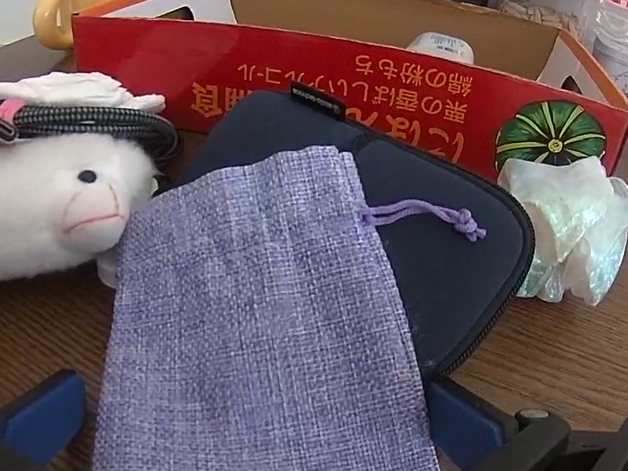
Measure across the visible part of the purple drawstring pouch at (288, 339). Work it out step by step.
Real size ≈ 8.6 cm
Opposite edges: (108, 339), (411, 339)
Size in pixels = 411 − 108 = 303 px
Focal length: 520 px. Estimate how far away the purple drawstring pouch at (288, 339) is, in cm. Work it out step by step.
Distance from the camera = focal length × real size / size in pixels = 520 × 8.6 / 303 = 14.8 cm
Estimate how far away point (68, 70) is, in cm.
42.2
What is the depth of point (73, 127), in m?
0.189
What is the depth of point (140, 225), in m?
0.178
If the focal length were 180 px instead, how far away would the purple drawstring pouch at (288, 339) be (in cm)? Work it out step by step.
Distance from the camera = focal length × real size / size in pixels = 180 × 8.6 / 303 = 5.1 cm
